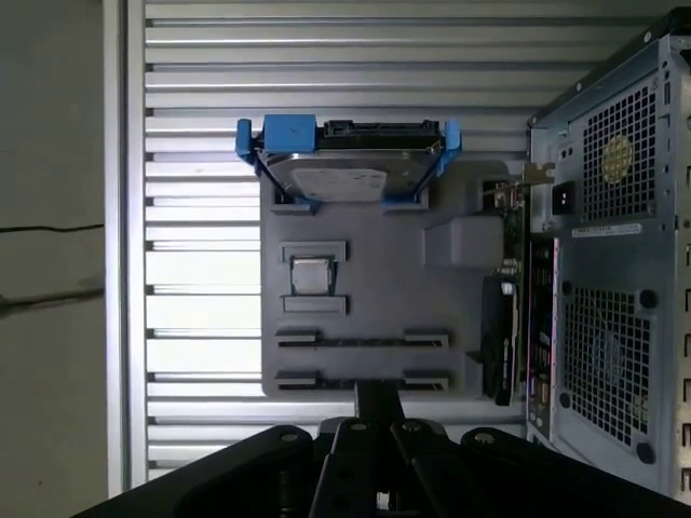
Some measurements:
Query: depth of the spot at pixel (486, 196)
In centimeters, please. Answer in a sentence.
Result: The spot at pixel (486, 196) is at a depth of 33 cm.
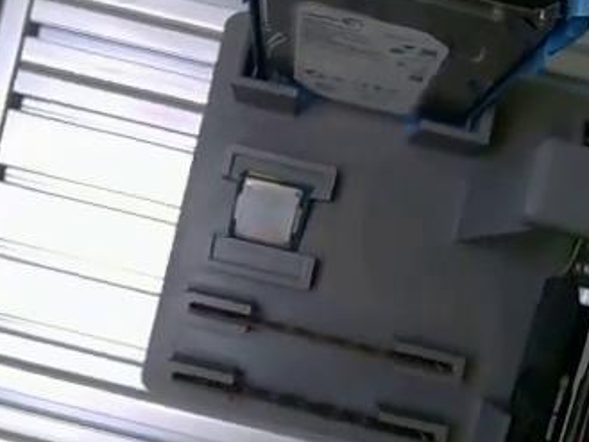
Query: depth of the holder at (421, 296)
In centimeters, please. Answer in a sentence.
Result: The holder at (421, 296) is at a depth of 37 cm.
